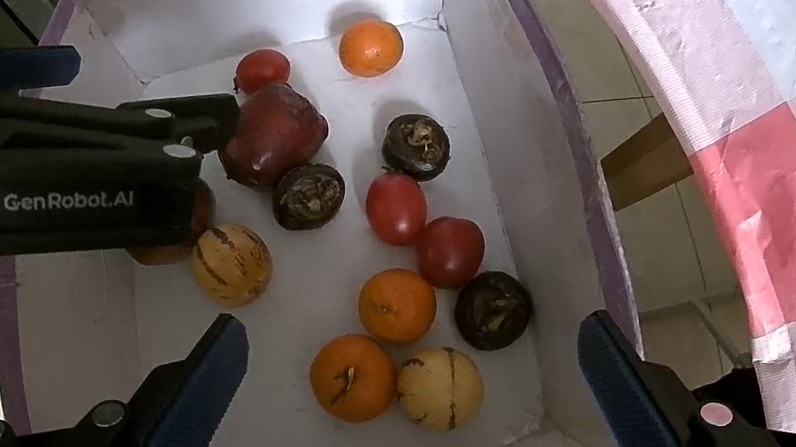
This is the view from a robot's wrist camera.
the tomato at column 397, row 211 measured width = 3 centimetres.
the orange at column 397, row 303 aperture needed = 4 centimetres.
